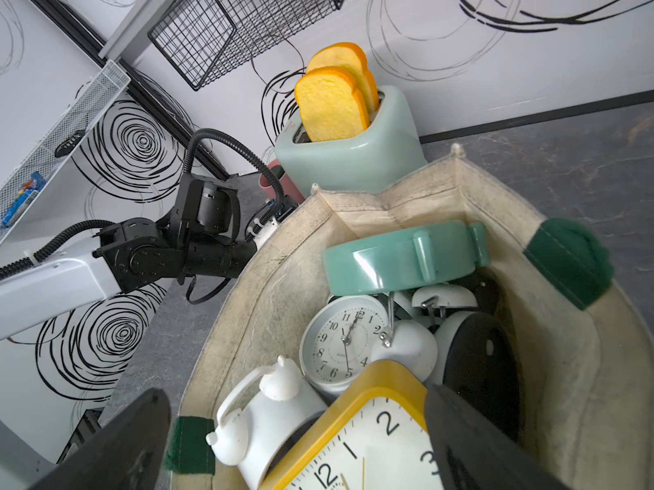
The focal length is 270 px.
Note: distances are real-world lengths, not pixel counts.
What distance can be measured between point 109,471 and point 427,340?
0.180 m

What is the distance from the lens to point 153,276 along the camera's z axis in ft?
0.993

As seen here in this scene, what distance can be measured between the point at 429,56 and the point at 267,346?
48.4cm

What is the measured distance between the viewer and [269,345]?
0.282 m

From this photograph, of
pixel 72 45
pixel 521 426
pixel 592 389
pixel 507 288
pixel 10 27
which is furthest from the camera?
pixel 72 45

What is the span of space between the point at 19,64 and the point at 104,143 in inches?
7.69

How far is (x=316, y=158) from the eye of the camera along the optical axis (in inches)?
16.69

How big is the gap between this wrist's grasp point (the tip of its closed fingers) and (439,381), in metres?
0.124

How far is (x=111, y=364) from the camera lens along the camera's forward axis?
0.675 meters

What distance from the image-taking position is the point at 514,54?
43.4 cm

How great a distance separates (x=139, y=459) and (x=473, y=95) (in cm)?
59.6

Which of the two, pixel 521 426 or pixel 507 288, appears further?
pixel 507 288

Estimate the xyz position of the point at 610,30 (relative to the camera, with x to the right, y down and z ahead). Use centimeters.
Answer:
(34.8, -25.0, 38.5)

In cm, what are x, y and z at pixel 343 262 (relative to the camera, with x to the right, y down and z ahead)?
(1.2, 1.3, 22.4)

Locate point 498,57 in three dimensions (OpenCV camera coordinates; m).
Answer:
(0.253, -0.262, 0.442)

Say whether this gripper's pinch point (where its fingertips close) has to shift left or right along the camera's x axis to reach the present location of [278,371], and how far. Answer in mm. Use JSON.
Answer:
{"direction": "left", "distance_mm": 30}

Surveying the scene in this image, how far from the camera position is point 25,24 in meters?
0.516

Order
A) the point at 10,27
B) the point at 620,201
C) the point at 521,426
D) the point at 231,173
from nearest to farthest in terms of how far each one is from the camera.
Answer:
1. the point at 521,426
2. the point at 620,201
3. the point at 10,27
4. the point at 231,173

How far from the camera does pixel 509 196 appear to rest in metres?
0.174

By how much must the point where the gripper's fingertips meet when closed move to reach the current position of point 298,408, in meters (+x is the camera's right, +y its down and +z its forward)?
(-0.013, 0.070, 0.121)

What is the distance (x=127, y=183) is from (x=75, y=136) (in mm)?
180

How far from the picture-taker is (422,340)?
195 mm

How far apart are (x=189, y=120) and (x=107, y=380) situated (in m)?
0.727

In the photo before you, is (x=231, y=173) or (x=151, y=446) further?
(x=231, y=173)

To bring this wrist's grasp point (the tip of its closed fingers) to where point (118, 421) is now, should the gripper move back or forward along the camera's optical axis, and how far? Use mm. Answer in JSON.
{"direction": "back", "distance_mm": 25}

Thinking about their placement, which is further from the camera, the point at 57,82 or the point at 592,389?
the point at 57,82

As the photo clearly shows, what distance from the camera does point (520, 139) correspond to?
45.6 cm
